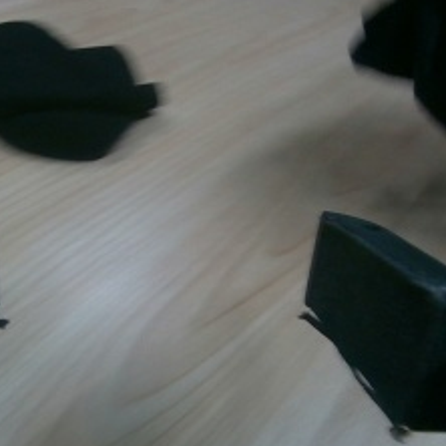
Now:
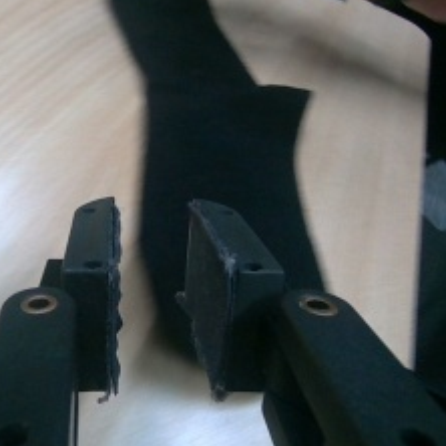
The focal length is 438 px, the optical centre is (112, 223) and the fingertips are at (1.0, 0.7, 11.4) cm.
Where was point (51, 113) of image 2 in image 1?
[258, 124]
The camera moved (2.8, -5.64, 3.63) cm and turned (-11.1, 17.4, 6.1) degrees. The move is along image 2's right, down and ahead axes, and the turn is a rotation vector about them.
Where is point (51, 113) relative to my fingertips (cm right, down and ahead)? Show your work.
In image 1: (258, 124)
Lens distortion: small
Corrected for the turn = (258, 124) rotated by (11.1, -17.4, -6.1) degrees = (109, 28)
Parallax in y = 28 − 113 = -85 px
Pixels from centre = 28 − 223 = -195 px
Depth = (focal length × move down − pixels from centre × move ahead) ÷ parallax = (438 × (-5.64) − (-195) × 3.63) ÷ (-85) = (-2470.32 − (-707.85)) ÷ (-85) = -1762.47 ÷ (-85) = 20.7 cm
Right of the camera = (x − centre x) × depth ÷ focal length = (51 − 112) × 20.7 ÷ 438 = -2.9 cm
Down from the camera = (y − centre y) × depth ÷ focal length = (113 − 223) × 20.7 ÷ 438 = -5.2 cm
Offset = (right, down, depth) − fingertips = (-2.9, -5.2, 20.7) − (1.0, 0.7, 11.4) = (-3.9, -5.9, 9.3) cm
Between the fingers? no
